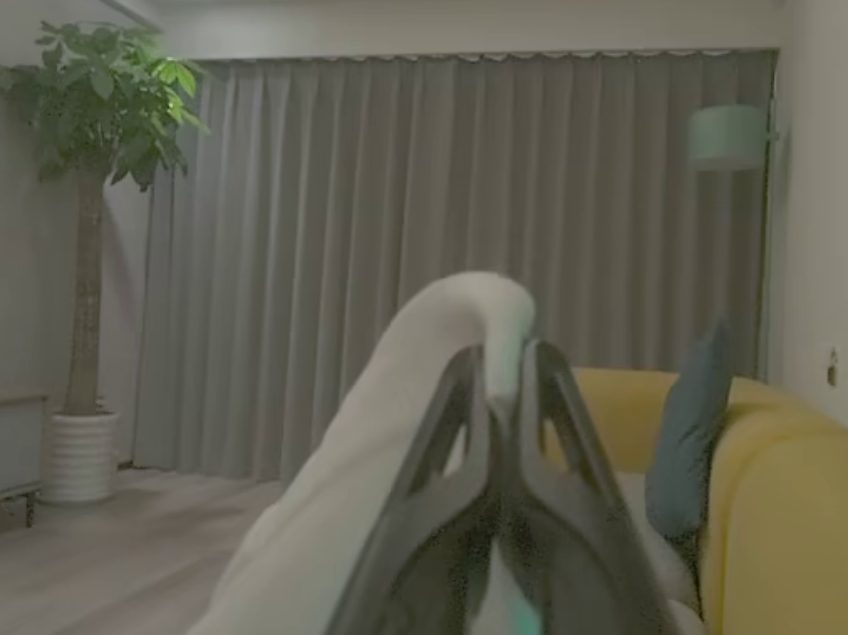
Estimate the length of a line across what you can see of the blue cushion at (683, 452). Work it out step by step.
Physical size ≈ 47.5 cm
Endpoints: (667, 541), (707, 332)
Size in the image = sqrt((707 - 667)^2 + (541 - 332)^2) = 213 px
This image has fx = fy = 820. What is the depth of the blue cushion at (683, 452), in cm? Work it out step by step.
Depth = focal length * physical size / size in the image = 820 * 47.5 / 213 = 182.9 cm
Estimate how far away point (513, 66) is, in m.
3.945
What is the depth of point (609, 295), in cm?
381.0
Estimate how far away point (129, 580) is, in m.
2.505
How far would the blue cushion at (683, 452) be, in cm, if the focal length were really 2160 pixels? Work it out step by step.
Depth = focal length * physical size / size in the image = 2160 * 47.5 / 213 = 481.7 cm
